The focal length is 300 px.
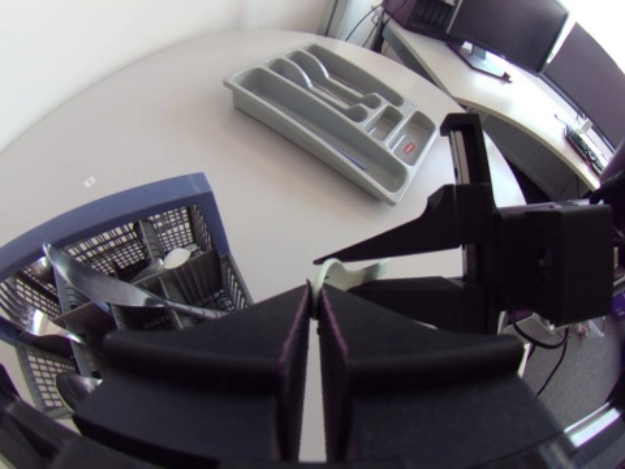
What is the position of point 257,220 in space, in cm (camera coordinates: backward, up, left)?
(-39.2, 1.8, 7.4)

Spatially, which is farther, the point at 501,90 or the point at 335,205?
the point at 501,90

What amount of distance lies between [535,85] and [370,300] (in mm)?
1973

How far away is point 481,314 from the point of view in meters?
0.13

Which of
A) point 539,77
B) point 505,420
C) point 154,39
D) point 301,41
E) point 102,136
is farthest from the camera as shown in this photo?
point 539,77

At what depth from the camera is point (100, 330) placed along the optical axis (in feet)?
0.71

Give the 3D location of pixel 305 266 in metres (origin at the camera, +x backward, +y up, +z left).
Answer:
(-0.376, -0.041, 0.009)

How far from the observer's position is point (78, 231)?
11.6 cm

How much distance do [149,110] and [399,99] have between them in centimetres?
50.6

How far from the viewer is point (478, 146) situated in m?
0.14

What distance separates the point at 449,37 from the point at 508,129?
1079 millimetres

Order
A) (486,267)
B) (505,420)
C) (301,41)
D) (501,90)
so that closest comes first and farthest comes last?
1. (505,420)
2. (486,267)
3. (301,41)
4. (501,90)

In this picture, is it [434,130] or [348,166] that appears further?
[434,130]

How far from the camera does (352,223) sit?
0.43 metres

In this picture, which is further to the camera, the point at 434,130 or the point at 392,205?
the point at 434,130

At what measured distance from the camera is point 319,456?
26.3 cm

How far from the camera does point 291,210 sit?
413mm

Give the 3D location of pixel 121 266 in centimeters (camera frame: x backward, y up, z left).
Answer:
(-27.4, -3.8, 20.8)

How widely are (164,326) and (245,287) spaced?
0.14 metres

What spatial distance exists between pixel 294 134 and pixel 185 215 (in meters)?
0.24

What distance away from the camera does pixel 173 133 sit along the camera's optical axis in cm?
43.3

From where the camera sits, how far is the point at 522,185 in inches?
71.56

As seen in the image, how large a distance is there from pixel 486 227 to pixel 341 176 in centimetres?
35.5
